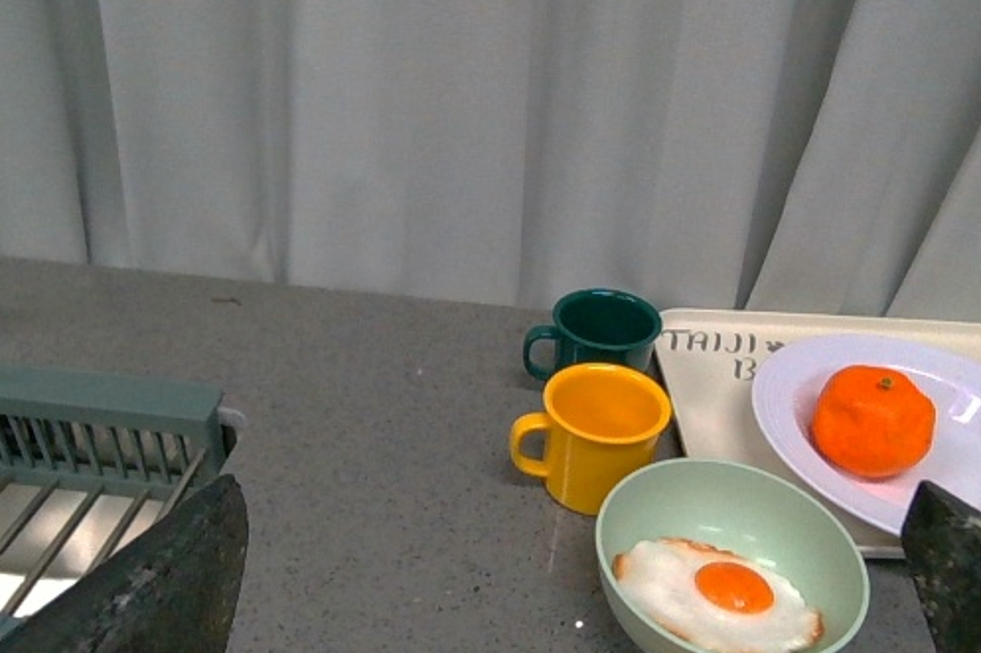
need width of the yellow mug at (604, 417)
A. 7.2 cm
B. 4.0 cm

A.

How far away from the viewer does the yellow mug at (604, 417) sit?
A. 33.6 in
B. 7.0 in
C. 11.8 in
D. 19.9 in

D.

